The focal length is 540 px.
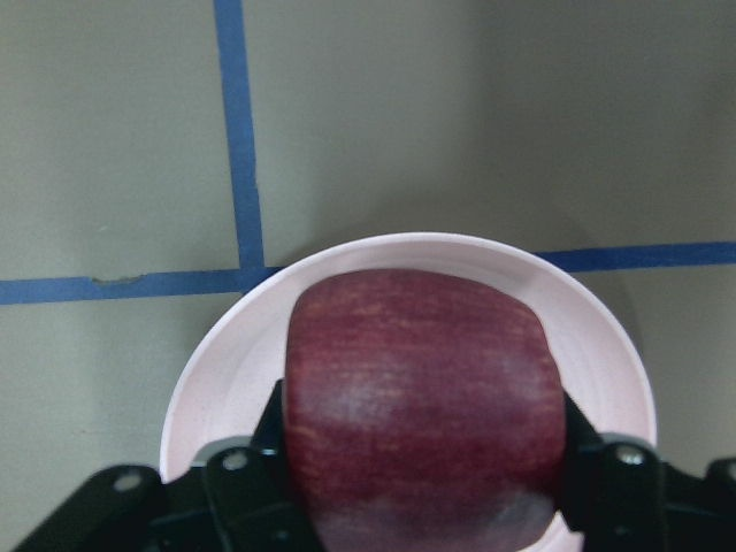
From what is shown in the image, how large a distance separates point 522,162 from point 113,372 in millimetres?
186

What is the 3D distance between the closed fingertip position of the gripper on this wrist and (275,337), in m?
0.074

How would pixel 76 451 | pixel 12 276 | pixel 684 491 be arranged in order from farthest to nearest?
pixel 76 451, pixel 12 276, pixel 684 491

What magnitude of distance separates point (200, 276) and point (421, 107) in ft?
0.354

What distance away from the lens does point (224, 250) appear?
0.692 feet

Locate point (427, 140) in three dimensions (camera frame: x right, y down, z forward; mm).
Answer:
(19, -50, 204)

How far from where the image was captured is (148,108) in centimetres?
19.5

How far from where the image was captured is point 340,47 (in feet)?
0.634

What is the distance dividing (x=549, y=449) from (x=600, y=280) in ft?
0.420

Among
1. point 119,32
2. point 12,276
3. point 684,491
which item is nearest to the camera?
point 684,491

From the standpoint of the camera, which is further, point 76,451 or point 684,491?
point 76,451

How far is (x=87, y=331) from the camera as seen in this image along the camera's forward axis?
8.53 inches

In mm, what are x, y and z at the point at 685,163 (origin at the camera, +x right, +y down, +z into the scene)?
(123, -44, 213)

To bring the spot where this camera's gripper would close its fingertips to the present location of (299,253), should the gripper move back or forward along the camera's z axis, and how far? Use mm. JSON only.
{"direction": "forward", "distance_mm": 54}

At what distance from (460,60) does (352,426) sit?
144 millimetres

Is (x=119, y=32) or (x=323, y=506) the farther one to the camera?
(x=119, y=32)

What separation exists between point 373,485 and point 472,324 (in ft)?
0.132

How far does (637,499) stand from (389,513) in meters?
0.047

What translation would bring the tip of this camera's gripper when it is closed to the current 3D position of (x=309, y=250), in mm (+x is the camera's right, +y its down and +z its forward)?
(-38, -48, 54)

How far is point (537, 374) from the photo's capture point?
11.8 cm

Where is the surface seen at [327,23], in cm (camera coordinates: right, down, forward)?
(-1.8, -8.9, 19.1)

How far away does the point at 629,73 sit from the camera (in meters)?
0.202

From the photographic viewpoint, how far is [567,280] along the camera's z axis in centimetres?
19.4

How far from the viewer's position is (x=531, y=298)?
0.682ft

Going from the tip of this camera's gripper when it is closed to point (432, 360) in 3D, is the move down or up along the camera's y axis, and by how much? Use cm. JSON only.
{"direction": "up", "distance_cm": 2.0}

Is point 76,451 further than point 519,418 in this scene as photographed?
Yes

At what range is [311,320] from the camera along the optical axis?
0.126 meters
